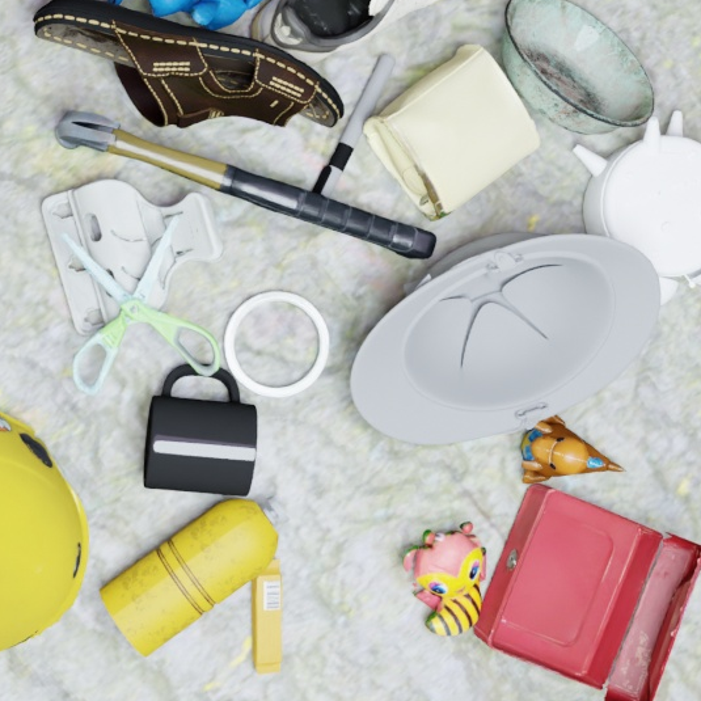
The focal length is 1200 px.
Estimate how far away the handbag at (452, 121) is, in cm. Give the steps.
Opposite edges: (393, 177), (512, 86)
Real span ≈ 13.0 cm
Span in the image = √((512 - 393)² + (177 - 86)²) = 150 px
Depth = focal length · real span / span in the image = 1200 · 13.0 / 150 = 104.0 cm
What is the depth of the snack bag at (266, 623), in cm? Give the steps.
Opposite edges: (273, 559), (273, 673)
Real span ≈ 10.0 cm
Span in the image = 673 - 559 = 114 px
Depth = focal length · real span / span in the image = 1200 · 10.0 / 114 = 105.3 cm
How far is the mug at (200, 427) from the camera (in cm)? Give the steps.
Opposite edges: (188, 364), (188, 491)
Real span ≈ 10.8 cm
Span in the image = 491 - 364 = 127 px
Depth = focal length · real span / span in the image = 1200 · 10.8 / 127 = 102.0 cm
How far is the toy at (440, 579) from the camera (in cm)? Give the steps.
Opposite edges: (460, 524), (460, 634)
Real span ≈ 9.7 cm
Span in the image = 634 - 524 = 110 px
Depth = focal length · real span / span in the image = 1200 · 9.7 / 110 = 105.8 cm
